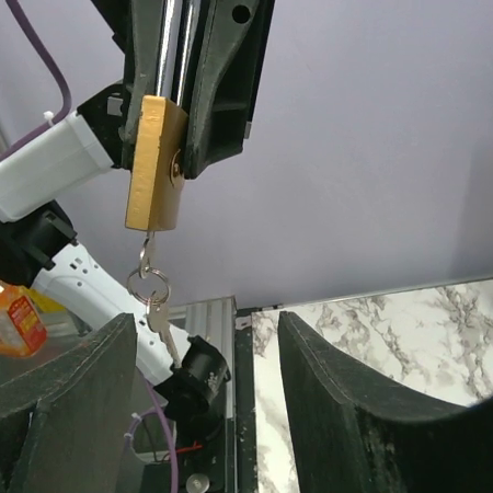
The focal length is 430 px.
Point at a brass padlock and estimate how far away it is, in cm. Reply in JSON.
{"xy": [157, 175], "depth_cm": 14.5}
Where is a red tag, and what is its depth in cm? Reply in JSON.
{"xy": [22, 314], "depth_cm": 78.2}
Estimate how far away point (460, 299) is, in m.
0.724
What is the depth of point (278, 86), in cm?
62.4
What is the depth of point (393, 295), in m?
0.768
